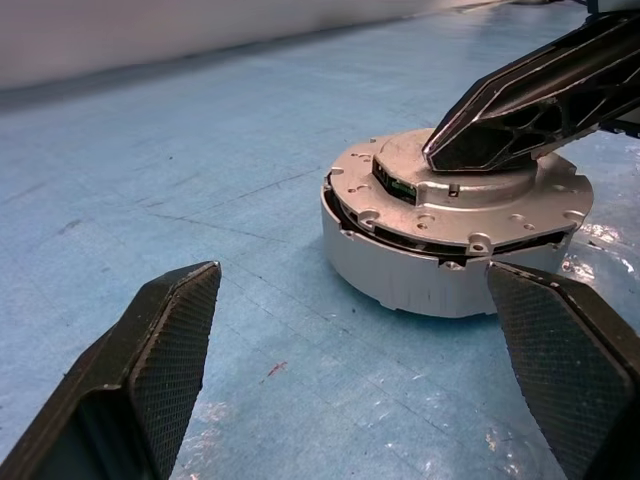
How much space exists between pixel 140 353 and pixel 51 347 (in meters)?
0.101

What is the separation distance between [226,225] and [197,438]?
0.112 m

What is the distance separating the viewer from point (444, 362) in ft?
0.413

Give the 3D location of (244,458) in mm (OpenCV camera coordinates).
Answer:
(-20, 57, 103)

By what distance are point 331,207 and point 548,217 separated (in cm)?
7.1

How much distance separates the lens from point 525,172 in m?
0.130

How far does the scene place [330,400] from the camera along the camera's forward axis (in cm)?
11.7

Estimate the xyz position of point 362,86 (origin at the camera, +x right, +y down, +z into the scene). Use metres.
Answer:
(0.045, -0.164, 0.408)

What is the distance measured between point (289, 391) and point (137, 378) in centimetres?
6.7

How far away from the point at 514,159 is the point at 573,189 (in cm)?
2.8

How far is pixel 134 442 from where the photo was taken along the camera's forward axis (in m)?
0.063

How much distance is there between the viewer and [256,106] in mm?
367

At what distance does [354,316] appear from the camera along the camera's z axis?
0.145 metres

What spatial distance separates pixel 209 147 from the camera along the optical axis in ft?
0.941

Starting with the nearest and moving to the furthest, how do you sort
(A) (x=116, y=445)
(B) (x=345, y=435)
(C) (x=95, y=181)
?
1. (A) (x=116, y=445)
2. (B) (x=345, y=435)
3. (C) (x=95, y=181)

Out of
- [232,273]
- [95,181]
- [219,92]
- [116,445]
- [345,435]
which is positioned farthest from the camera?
[219,92]

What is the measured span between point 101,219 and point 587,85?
220 millimetres

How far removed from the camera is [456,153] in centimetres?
12.4

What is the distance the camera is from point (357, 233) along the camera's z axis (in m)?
0.132

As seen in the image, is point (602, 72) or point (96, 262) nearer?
point (602, 72)

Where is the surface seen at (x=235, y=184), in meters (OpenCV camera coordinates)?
(-0.050, -0.036, 0.236)

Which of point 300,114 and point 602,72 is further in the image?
point 300,114

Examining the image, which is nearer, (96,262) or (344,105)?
(96,262)
